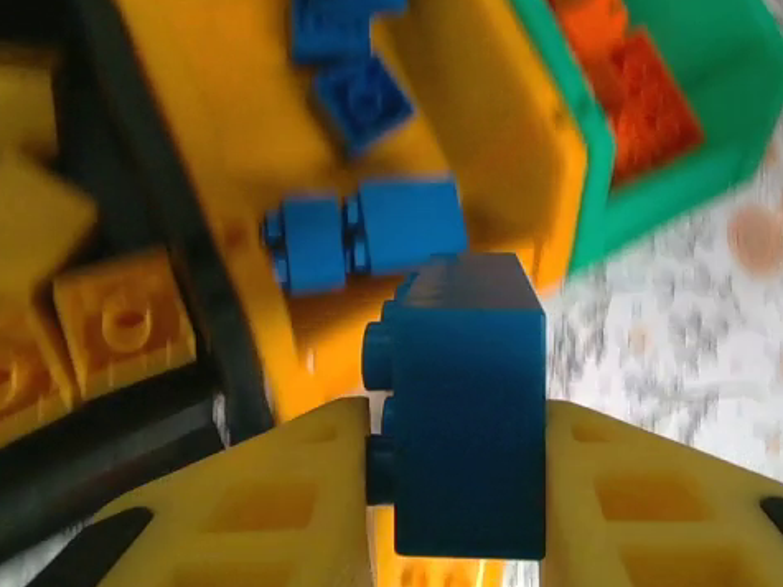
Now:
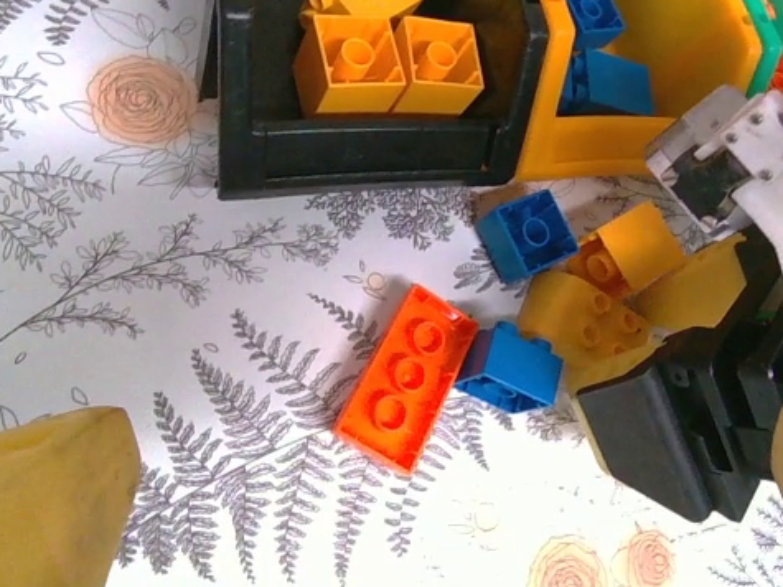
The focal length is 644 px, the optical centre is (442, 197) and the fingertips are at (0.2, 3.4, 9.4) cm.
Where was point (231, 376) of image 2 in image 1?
out of view
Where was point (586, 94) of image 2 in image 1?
[366, 258]
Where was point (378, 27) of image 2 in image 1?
[11, 324]
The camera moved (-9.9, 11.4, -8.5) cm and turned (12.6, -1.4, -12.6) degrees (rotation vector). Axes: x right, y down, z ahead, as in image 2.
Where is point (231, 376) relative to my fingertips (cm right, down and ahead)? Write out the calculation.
Match in image 1: out of view, so can't triangulate
Depth ≈ 22.7 cm
Right of the camera = (x − centre x) × depth / focal length = (231 − 442) × 22.7 / 644 = -7.4 cm
Down from the camera = (y − centre y) × depth / focal length = (376 − 197) × 22.7 / 644 = 6.3 cm
Offset = (right, down, depth) − fingertips = (-7.4, 6.3, 22.7) − (0.2, 3.4, 9.4) = (-7.6, 2.9, 13.3) cm
Between the fingers? no
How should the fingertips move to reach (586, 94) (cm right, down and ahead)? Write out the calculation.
Match in image 1: (366, 258)
Lens distortion: small
Without the rotation = (366, 258) rotated by (-12.6, 1.4, 12.6) degrees = (351, 387)
Shift in y = 387 − 94 = 293 px
Pixels from centre = 387 − 197 = 190 px
Depth = (focal length × move down − pixels from centre × move ahead) / shift = (644 × 11.4 − 190 × (-8.5)) / 293 = (7341.6 − (-1615)) / 293 = 8956.6 / 293 = 30.6 cm
Right of the camera = (x − centre x) × depth / focal length = (586 − 442) × 30.6 / 644 = 6.8 cm
Down from the camera = (y − centre y) × depth / focal length = (94 − 197) × 30.6 / 644 = -4.9 cm
Offset = (right, down, depth) − fingertips = (6.8, -4.9, 30.6) − (0.2, 3.4, 9.4) = (6.6, -8.3, 21.2) cm
Between the fingers? no
